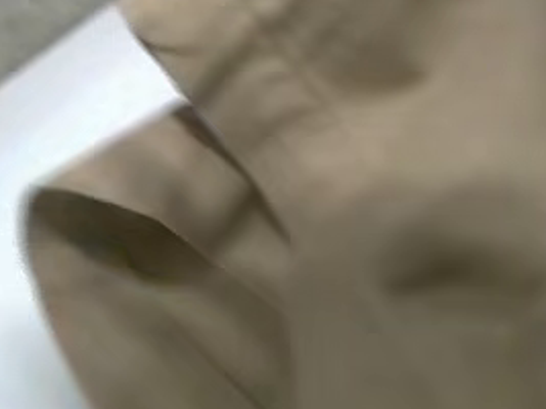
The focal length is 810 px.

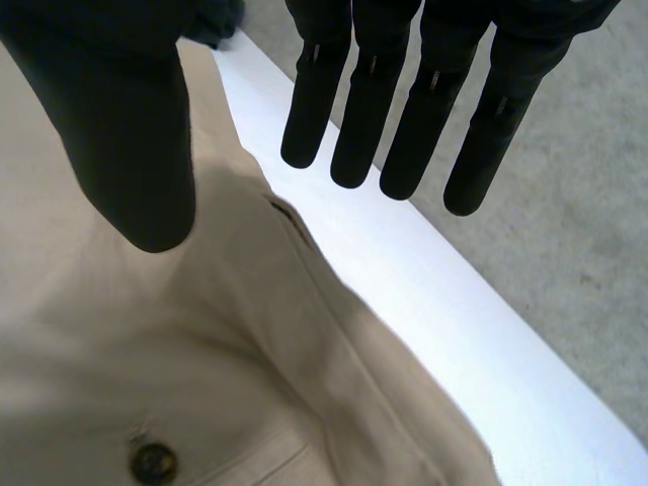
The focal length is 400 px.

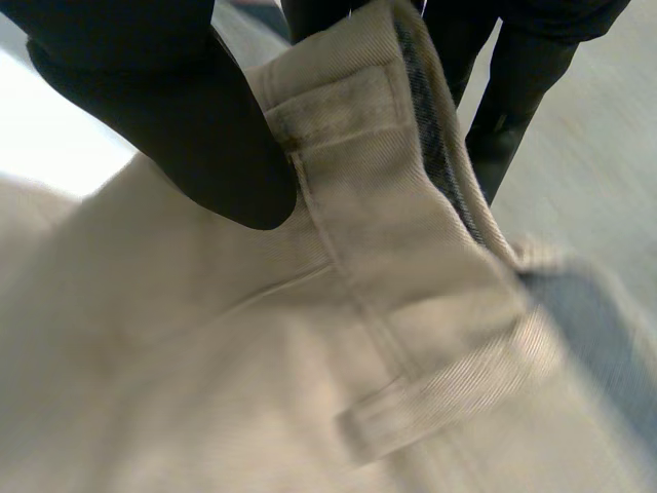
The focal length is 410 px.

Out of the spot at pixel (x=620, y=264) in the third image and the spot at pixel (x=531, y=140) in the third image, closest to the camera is the spot at pixel (x=620, y=264) in the third image.
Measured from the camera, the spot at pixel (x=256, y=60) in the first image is 211 millimetres away.
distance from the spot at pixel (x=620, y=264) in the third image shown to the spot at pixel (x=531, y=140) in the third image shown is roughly 235 millimetres
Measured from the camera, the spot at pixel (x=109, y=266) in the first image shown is 230 millimetres away.
